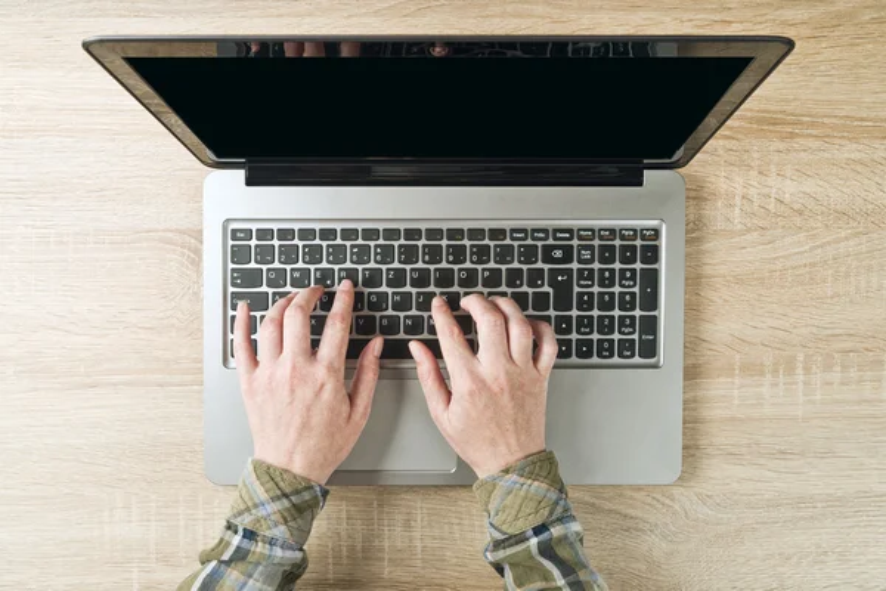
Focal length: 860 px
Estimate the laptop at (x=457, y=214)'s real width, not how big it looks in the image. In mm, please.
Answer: About 323 mm.
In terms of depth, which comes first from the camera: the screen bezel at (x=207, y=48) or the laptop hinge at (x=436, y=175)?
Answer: Going with the screen bezel.
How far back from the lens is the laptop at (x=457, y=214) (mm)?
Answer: Roughly 619 mm.
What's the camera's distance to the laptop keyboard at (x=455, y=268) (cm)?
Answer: Around 62.0 cm.
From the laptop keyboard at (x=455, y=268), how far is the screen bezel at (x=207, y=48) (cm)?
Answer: Straight line: 22.9 cm.
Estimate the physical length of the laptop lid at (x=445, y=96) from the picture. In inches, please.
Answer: around 16.4 in
